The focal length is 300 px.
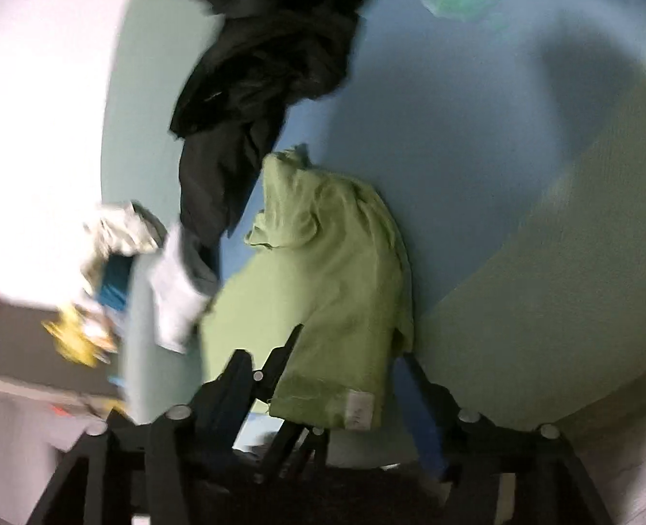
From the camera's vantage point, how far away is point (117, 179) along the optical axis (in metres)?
0.62

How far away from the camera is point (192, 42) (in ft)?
1.37

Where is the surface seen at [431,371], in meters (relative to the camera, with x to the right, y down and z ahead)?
(0.073, 0.072, 0.180)

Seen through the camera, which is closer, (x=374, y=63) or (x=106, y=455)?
(x=106, y=455)

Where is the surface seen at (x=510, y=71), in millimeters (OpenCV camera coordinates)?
(122, -126, 136)

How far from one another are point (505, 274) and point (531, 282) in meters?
0.02

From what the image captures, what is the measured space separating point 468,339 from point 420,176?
116 mm

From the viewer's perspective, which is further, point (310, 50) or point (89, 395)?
point (89, 395)

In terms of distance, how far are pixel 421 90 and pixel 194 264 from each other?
0.52 meters

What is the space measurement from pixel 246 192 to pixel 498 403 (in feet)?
1.46

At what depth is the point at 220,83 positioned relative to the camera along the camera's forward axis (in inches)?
11.15

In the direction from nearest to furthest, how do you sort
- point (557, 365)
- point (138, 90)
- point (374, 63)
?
point (557, 365) → point (374, 63) → point (138, 90)

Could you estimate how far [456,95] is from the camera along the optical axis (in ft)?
0.57

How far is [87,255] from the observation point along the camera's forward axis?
27.85 inches

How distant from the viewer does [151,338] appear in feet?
2.09

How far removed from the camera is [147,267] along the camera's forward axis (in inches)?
29.00

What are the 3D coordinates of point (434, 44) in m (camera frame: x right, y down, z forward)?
(0.093, -0.182, 0.186)

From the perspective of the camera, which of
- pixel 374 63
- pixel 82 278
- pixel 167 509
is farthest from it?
pixel 82 278

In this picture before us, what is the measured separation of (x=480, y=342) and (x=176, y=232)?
1.985 feet

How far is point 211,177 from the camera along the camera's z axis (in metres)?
0.42

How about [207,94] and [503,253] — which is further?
[207,94]

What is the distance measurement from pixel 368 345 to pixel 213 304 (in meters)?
0.47

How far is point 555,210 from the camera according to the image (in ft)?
0.39
